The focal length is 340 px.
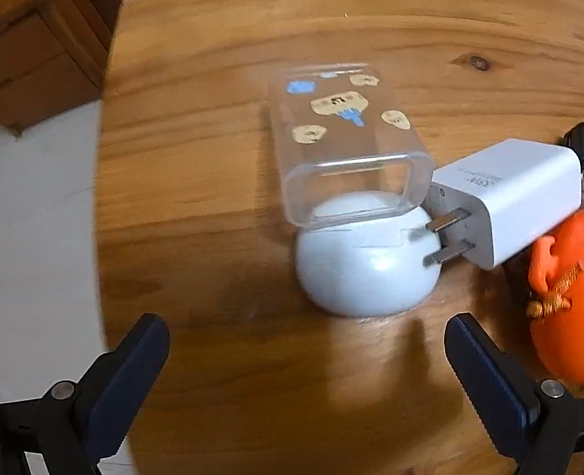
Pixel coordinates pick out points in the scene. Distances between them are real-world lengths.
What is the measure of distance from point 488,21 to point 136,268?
0.249 metres

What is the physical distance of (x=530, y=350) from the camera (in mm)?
125

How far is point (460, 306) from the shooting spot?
0.131 metres

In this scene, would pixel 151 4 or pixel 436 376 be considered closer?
pixel 436 376

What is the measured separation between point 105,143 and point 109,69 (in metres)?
0.050

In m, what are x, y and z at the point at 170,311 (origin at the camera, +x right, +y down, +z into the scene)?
(-0.050, 0.031, 0.132)

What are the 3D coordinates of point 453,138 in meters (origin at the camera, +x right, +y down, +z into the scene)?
(0.077, -0.047, 0.145)

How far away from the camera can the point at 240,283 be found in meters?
0.134

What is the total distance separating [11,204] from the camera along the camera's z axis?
0.832 m

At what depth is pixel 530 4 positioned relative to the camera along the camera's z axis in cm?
16.8

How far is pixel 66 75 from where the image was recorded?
0.723 metres

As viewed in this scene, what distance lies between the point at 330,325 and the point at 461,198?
0.224 feet

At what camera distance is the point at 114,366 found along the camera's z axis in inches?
3.07

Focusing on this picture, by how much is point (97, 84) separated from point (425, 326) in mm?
1046

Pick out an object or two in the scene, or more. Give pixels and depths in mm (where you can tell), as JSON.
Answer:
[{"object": "white charger", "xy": [503, 198], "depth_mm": 91}, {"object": "white rounded case", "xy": [367, 270], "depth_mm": 112}, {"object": "low cabinet", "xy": [20, 33]}, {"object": "clear sticker box", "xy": [348, 138]}]

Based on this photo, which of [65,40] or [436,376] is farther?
[65,40]

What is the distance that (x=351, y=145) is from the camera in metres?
0.097

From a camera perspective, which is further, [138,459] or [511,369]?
[138,459]
